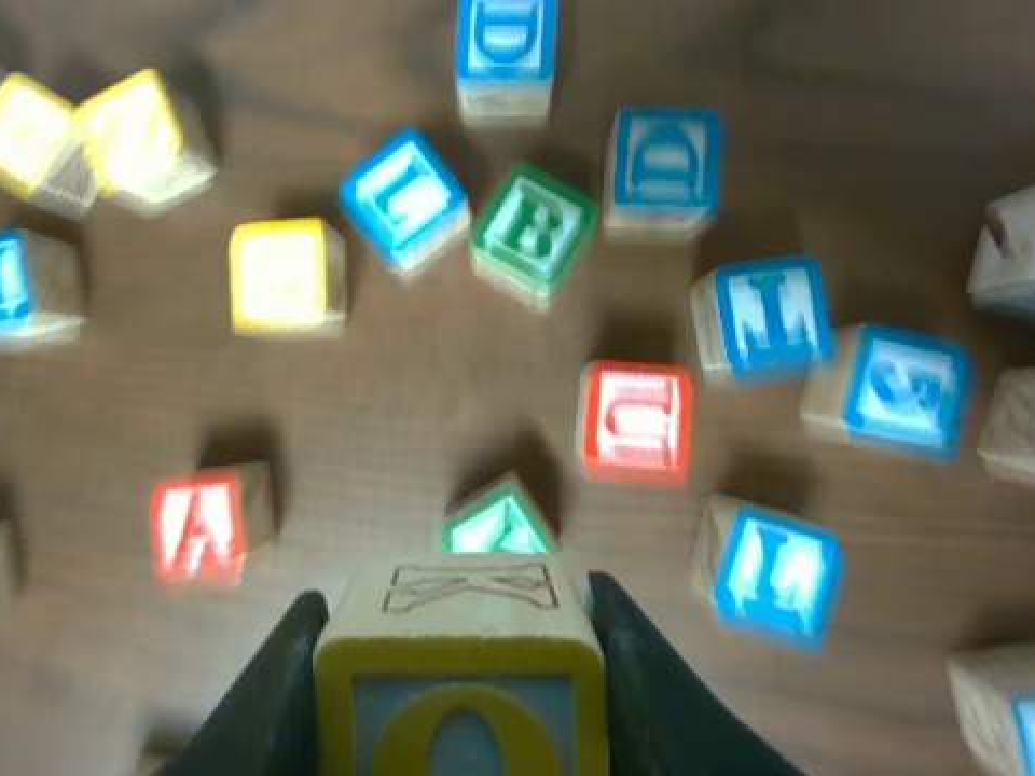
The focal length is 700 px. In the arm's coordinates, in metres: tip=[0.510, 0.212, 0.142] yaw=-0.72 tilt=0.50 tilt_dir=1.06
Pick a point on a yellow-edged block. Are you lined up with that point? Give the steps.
Yellow-edged block: pixel (458, 660)
Where the gripper would land: (433, 641)
Gap right in the picture: about 0.005 m
Gap up in the picture: about 0.006 m (measured in the arm's xy plane; from this camera angle, the point appears below the landing spot)
Picture right, in the arm's axes = (cos(yaw), sin(yaw)) = (cos(-0.72), sin(-0.72)) = (0.752, -0.659)
Picture up, in the arm's axes = (-sin(yaw), cos(yaw)) = (0.659, 0.752)
Move = gap right * picture right + gap up * picture up = 0.005 * (0.752, -0.659) + 0.006 * (0.659, 0.752) = (0.008, 0.001) m
New position = tip + move = (0.510, 0.212) + (0.008, 0.001) = (0.518, 0.213) m
Distance to move = sqrt(0.008^2 + 0.001^2) = 0.008 m
Lined up (within 0.02 m)? 0.008 < 0.02, so yes
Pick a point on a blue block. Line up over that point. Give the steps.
Blue block: pixel (406, 208)
Where the gripper would land: (433, 641)
Gap right in the picture: about -0.023 m
Gap up in the picture: about 0.098 m
Picture right, in the arm's axes = (cos(yaw), sin(yaw)) = (cos(-0.72), sin(-0.72)) = (0.752, -0.659)
Picture up, in the arm's axes = (-sin(yaw), cos(yaw)) = (0.659, 0.752)
Move = gap right * picture right + gap up * picture up = -0.023 * (0.752, -0.659) + 0.098 * (0.659, 0.752) = (0.047, 0.089) m
New position = tip + move = (0.510, 0.212) + (0.047, 0.089) = (0.557, 0.301) m
Distance to move = sqrt(0.047^2 + 0.089^2) = 0.101 m
Lined up to begin with (within 0.02 m)? 0.101 >= 0.02, so no
